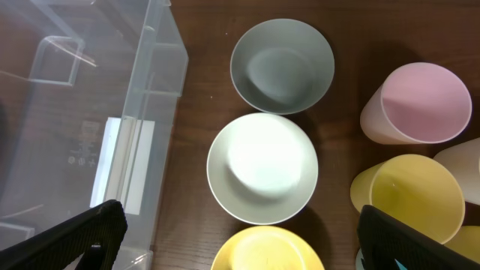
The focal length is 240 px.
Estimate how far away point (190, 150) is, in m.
0.321
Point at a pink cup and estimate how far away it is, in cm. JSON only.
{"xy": [417, 109], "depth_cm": 27.3}
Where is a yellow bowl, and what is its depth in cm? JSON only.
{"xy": [265, 247], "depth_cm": 28.6}
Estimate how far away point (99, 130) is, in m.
0.338
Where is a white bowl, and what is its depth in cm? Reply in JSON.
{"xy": [262, 163], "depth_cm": 30.4}
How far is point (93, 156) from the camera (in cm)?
33.2
